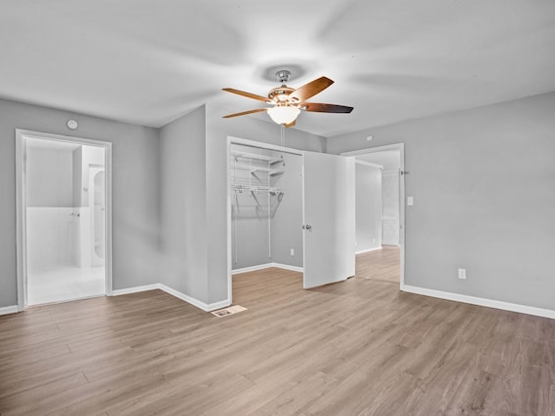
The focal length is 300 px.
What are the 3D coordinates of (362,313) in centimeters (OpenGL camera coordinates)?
(99, -124, -356)

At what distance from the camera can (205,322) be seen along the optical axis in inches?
127

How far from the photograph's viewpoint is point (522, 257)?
3636 millimetres

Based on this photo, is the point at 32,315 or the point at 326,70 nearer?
the point at 326,70

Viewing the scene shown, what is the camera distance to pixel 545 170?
3.50 meters

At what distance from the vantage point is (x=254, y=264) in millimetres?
6001

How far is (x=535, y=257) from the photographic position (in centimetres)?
356

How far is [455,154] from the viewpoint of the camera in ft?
13.5

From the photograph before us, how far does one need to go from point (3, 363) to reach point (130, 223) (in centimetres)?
233

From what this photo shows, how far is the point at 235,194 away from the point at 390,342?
3.91 m

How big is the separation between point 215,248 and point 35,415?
7.30ft

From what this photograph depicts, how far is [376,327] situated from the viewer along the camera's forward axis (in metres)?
3.12

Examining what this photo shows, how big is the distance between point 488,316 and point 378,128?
2.98m

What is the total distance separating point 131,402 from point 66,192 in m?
6.05

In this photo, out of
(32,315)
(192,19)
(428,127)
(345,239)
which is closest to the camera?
(192,19)

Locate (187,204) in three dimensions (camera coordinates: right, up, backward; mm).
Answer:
(-1227, 53, -4005)

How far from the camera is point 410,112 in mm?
4161

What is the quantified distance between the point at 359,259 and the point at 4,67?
6.91 m

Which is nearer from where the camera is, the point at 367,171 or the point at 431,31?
the point at 431,31

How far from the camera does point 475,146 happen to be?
3947mm

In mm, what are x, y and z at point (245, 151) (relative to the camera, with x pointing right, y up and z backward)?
(-644, 1112, -5839)

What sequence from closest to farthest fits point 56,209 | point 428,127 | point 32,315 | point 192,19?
1. point 192,19
2. point 32,315
3. point 428,127
4. point 56,209
